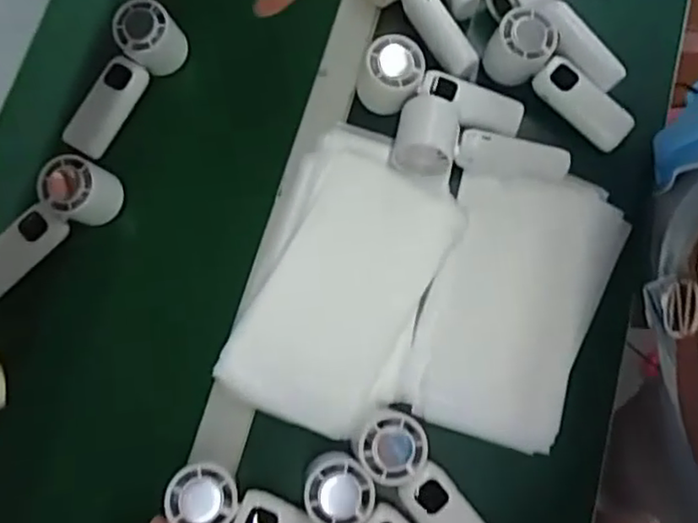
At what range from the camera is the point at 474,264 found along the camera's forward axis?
58.7 cm

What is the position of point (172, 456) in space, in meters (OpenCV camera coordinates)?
(-0.152, 0.169, 0.554)

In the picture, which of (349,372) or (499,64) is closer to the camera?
(349,372)

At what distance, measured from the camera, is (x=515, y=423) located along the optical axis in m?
0.554

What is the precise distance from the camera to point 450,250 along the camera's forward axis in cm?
58.8

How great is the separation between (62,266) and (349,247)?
0.261 metres

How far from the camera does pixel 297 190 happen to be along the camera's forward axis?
60.3 cm

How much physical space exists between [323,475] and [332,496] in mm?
17

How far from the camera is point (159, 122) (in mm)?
625

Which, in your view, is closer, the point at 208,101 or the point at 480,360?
the point at 480,360

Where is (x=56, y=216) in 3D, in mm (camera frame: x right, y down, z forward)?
(-262, -40, 575)

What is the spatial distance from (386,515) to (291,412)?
0.373ft

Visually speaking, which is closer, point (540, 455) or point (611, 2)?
point (540, 455)

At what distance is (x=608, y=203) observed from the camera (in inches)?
23.81

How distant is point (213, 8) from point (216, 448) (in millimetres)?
412

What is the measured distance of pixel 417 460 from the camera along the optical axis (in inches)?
19.92

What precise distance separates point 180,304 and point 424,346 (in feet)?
0.754

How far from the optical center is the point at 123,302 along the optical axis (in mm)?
590

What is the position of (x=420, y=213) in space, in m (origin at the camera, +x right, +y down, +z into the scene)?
(0.065, -0.044, 0.590)

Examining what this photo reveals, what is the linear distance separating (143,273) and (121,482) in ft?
0.605

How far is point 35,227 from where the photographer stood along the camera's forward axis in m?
0.572
